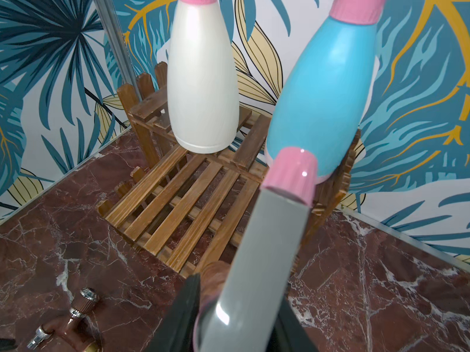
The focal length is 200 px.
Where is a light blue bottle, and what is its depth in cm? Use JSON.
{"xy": [321, 91], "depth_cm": 15.3}
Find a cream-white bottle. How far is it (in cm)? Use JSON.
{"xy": [201, 85], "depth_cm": 18.5}
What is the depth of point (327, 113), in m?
0.16
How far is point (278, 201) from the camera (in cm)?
5.8
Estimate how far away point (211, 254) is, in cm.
29.0
